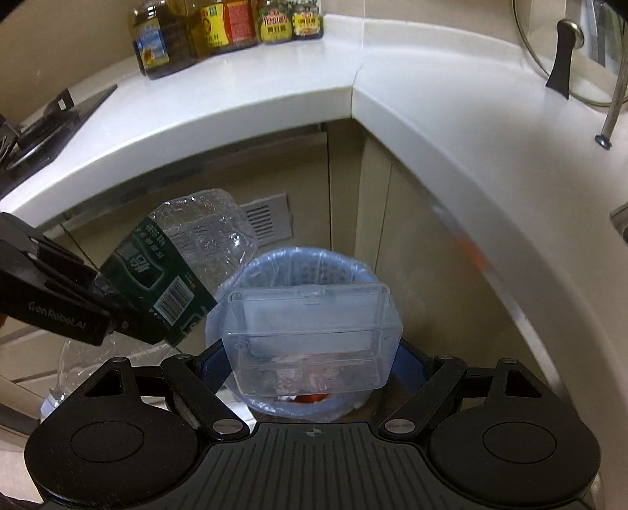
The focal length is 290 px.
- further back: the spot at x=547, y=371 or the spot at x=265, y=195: The spot at x=265, y=195.
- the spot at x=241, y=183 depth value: 33 centimeters.
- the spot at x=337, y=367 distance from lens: 12 centimeters.
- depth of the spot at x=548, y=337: 11 centimeters.
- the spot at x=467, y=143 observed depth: 17 centimeters.
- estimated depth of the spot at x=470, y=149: 16 centimeters.
